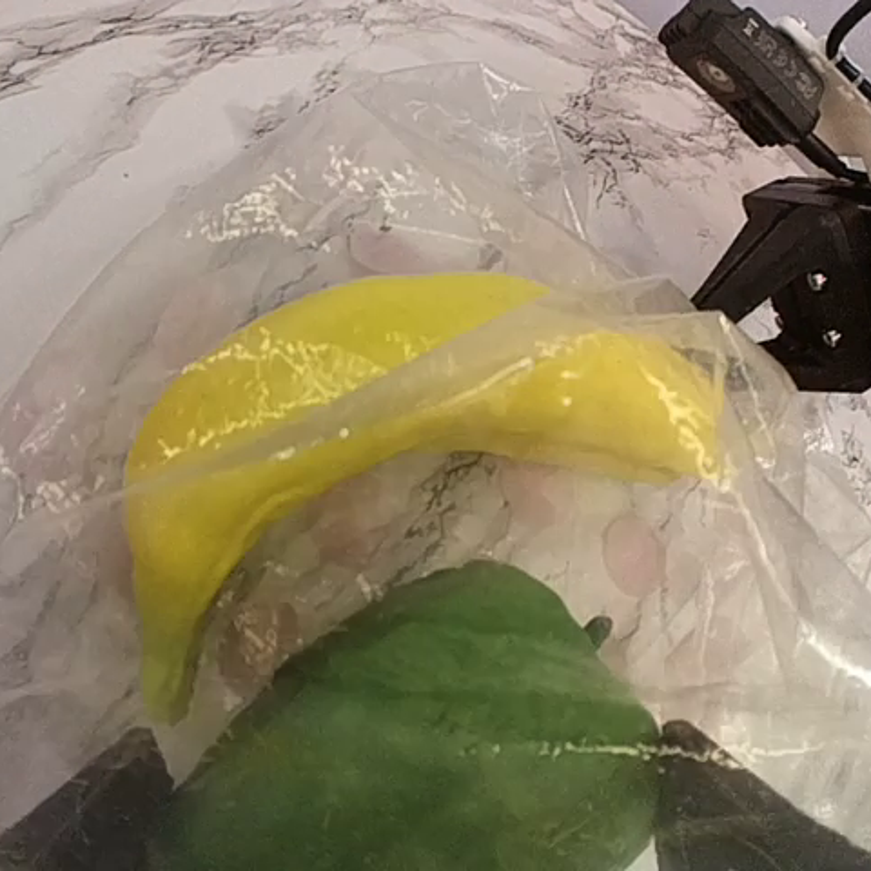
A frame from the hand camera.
Question: Side of the yellow banana with respect to the end effector: left or right?
Answer: Right

Question: How far away along the pointing direction is the yellow banana from the gripper fingertips?
Answer: Approximately 4.7 centimeters

Question: in gripper frame, up/down to the yellow banana?
Answer: 4.6 centimeters up

